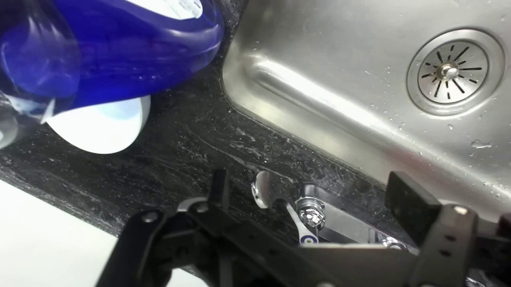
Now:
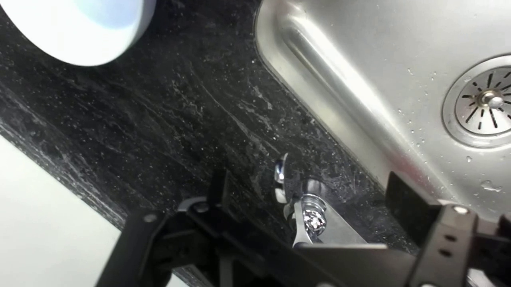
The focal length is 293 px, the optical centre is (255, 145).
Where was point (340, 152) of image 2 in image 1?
[318, 157]
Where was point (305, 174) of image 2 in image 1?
[299, 182]
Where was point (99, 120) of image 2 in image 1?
[134, 187]
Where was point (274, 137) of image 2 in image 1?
[264, 160]
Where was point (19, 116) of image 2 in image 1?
[82, 200]
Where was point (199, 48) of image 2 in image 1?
[189, 113]
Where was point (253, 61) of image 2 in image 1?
[229, 111]
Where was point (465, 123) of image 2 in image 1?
[435, 98]
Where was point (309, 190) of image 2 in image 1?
[306, 194]
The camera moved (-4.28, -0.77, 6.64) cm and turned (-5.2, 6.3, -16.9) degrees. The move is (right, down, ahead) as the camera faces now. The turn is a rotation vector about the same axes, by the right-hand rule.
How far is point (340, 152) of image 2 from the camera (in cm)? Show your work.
Same point in image 1: (318, 157)
Lens distortion: small
Corrected for the turn = (318, 157) rotated by (5.2, -6.3, 16.9) degrees = (283, 144)
Parallax in x = 283 - 340 = -57 px
Pixels from centre = 283 - 255 = 28 px
Depth = (focal length * move right - pixels from centre * move ahead) / parallax = (293 * (-4.28) - 28 * 6.64) / (-57) = (-1254.04 - 185.92) / (-57) = -1439.96 / (-57) = 25.3 cm
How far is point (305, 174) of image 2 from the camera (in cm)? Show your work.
Same point in image 1: (299, 182)
Lens distortion: small
Corrected for the turn = (299, 182) rotated by (5.2, -6.3, 16.9) degrees = (258, 162)
Parallax in x = 258 - 305 = -47 px
Pixels from centre = 258 - 255 = 3 px
Depth = (focal length * move right - pixels from centre * move ahead) / parallax = (293 * (-4.28) - 3 * 6.64) / (-47) = (-1254.04 - 19.92) / (-47) = -1273.96 / (-47) = 27.1 cm
